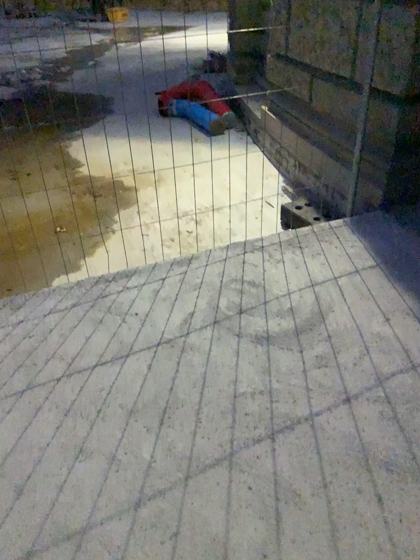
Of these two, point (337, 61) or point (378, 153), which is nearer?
point (378, 153)

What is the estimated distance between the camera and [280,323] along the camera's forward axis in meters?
2.05

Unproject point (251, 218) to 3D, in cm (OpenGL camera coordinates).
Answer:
(32, 42, -353)

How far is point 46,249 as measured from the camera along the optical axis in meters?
3.10

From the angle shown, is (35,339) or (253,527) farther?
(35,339)

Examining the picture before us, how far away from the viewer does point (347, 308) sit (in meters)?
2.11

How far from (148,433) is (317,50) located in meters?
2.97

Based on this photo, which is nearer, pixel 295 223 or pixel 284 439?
pixel 284 439

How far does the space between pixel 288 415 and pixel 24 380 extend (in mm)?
1047

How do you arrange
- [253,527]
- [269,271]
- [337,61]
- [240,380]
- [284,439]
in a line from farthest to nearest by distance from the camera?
[337,61]
[269,271]
[240,380]
[284,439]
[253,527]

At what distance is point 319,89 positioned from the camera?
134 inches

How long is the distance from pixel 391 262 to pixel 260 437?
4.17ft

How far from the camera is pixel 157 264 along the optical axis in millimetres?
2562

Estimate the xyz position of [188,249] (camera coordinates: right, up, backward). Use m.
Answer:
(-0.14, 0.16, -3.11)

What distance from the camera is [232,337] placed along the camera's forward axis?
78.6 inches

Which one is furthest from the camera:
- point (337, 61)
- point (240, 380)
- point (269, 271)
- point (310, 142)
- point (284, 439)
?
point (310, 142)

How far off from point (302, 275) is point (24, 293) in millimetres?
1575

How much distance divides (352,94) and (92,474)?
263 cm

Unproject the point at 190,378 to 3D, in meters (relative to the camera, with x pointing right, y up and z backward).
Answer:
(-0.07, -0.41, -1.81)

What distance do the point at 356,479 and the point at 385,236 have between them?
155 cm

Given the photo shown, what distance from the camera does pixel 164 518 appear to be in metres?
1.37

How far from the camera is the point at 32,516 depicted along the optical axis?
4.58 feet

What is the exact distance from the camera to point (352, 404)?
1.66 m
